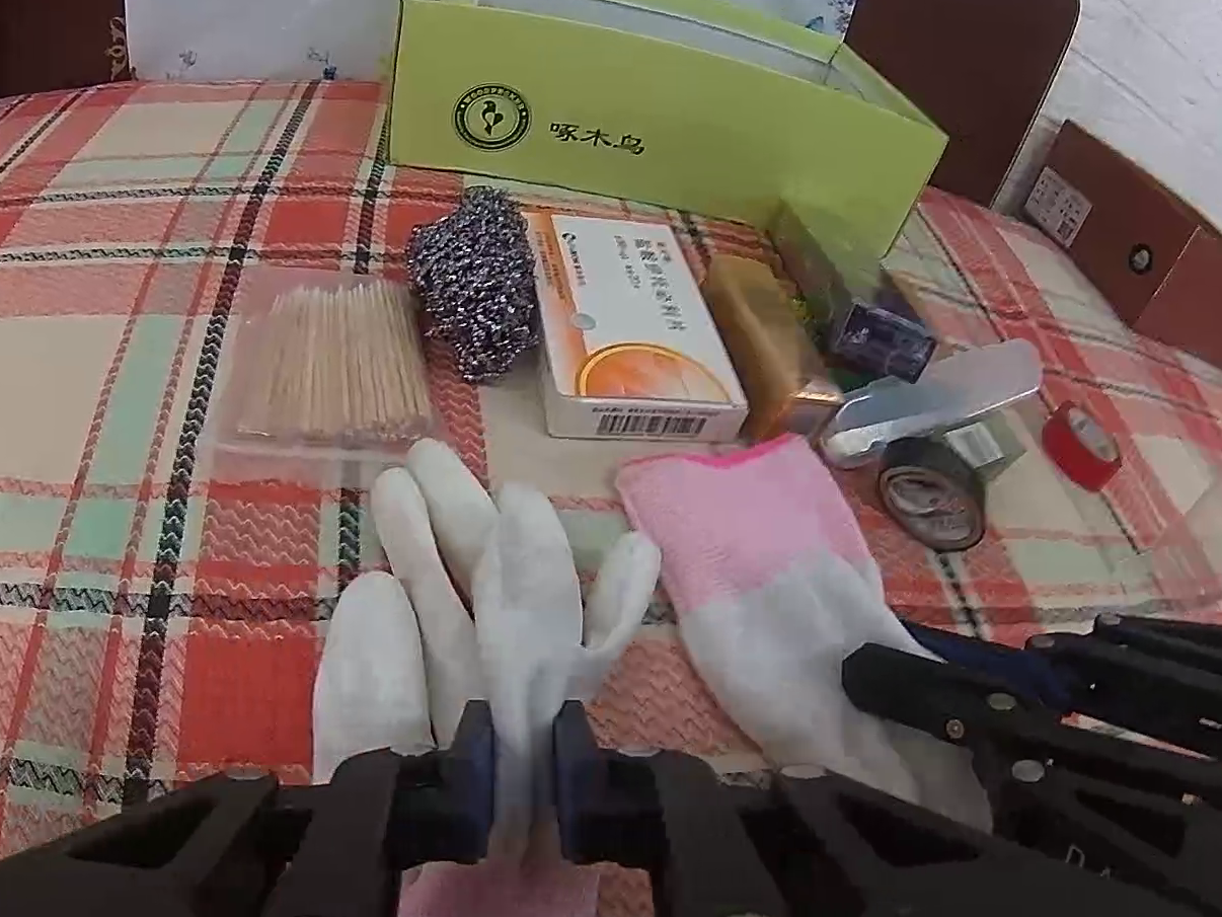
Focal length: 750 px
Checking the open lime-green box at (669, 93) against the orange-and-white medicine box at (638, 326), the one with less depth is the orange-and-white medicine box.
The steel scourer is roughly 0.039 meters across.
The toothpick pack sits 0.232 meters from the camera.
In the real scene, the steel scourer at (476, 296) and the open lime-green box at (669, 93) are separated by 0.165 meters, point to point.
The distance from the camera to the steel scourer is 0.230 meters.
